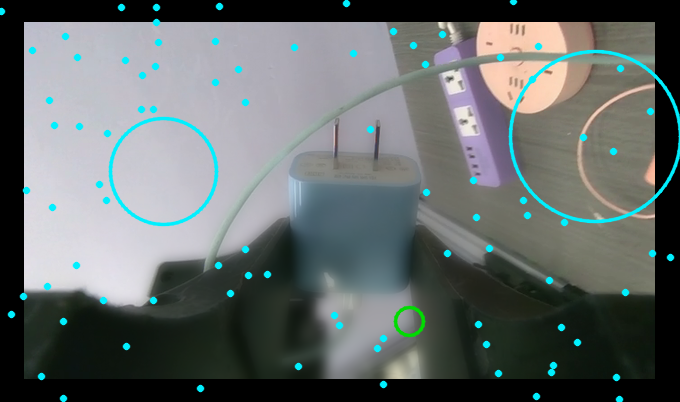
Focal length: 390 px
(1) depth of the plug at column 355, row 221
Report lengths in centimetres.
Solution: 12.4 cm
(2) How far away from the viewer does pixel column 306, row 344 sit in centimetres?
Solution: 21.8 cm
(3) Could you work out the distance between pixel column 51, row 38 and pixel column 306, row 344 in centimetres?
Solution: 51.2 cm
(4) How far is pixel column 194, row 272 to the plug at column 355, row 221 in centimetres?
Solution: 14.2 cm
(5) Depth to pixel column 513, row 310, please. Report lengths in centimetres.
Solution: 6.6 cm
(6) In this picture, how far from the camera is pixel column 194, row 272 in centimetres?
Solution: 22.9 cm
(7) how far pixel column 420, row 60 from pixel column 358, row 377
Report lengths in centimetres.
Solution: 56.4 cm
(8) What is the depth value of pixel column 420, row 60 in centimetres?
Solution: 50.3 cm
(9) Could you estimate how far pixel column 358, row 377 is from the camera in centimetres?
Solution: 72.5 cm
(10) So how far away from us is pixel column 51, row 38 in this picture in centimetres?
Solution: 48.6 cm
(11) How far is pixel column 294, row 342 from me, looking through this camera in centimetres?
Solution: 22.0 cm
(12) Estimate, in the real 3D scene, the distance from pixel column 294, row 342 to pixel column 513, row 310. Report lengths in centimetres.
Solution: 17.4 cm
